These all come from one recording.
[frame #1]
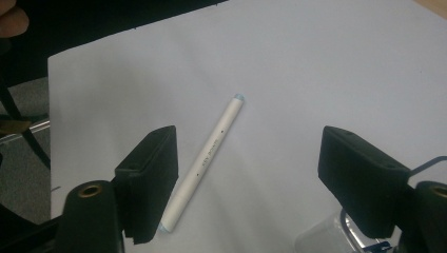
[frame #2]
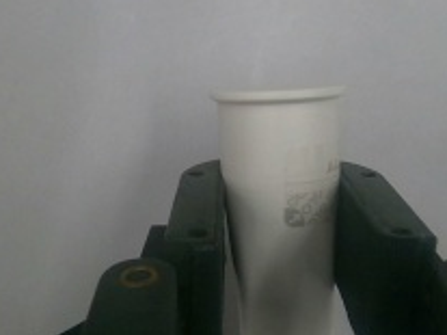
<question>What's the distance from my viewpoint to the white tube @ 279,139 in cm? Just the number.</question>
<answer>8.5</answer>
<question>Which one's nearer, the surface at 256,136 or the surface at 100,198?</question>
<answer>surface at 256,136</answer>
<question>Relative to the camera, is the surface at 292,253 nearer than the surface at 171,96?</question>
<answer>Yes</answer>
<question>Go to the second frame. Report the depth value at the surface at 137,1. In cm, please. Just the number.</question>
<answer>12.9</answer>
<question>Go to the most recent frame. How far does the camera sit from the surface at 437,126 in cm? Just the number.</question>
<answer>13.2</answer>
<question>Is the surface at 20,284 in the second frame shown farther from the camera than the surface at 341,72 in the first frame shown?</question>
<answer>No</answer>
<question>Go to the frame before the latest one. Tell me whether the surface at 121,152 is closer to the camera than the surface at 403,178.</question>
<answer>No</answer>
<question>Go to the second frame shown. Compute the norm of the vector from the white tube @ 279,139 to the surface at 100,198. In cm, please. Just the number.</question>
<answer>6.2</answer>
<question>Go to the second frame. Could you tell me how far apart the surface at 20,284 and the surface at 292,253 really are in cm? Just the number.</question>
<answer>7.8</answer>
